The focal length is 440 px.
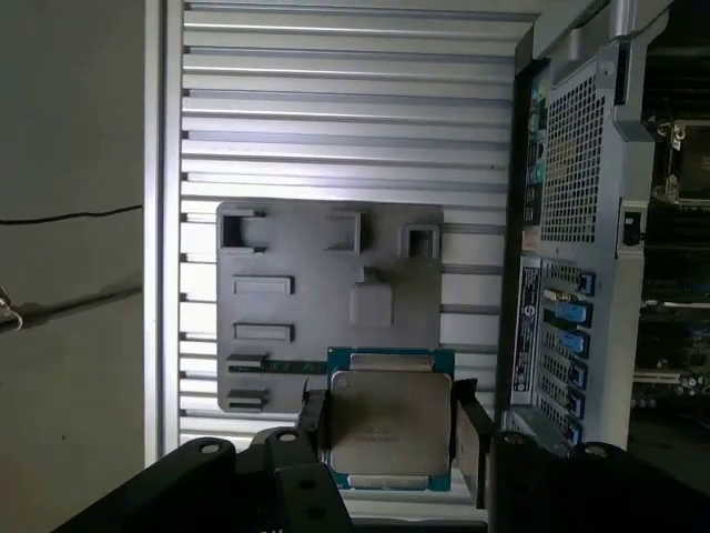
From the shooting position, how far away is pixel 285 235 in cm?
42.2

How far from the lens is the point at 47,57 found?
1230mm

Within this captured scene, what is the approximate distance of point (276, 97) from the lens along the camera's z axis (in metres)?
0.418

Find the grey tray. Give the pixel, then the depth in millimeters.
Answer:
(291,238), 422 millimeters

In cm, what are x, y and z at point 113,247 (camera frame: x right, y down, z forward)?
(-70.2, -7.2, 126.2)

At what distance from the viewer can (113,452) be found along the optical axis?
1.337 m

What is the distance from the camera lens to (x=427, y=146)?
417 millimetres

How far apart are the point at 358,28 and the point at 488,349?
332 mm

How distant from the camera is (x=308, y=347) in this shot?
43.1 centimetres

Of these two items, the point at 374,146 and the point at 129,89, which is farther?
the point at 129,89

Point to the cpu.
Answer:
[387, 421]

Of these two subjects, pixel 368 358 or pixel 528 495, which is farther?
pixel 368 358

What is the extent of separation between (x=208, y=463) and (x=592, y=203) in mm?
276

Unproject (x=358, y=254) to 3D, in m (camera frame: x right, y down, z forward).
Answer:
(0.003, -0.015, 0.383)

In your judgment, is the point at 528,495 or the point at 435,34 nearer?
the point at 528,495

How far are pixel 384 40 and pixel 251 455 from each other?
0.404 metres

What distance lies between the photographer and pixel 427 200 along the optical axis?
422mm

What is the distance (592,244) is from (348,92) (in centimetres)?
25.9

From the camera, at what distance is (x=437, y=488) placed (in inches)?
6.23
